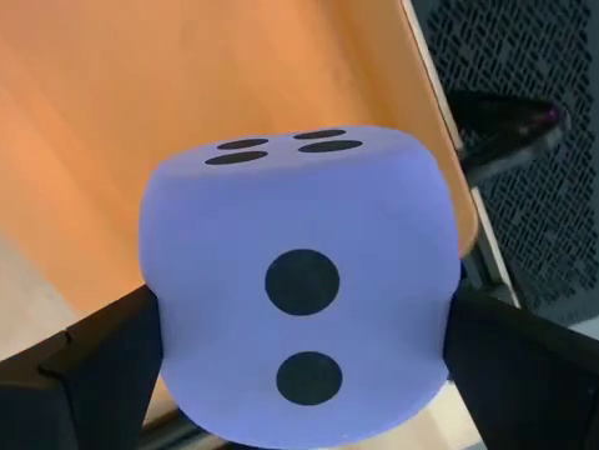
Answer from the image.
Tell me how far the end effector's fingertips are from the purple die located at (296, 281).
2.0cm
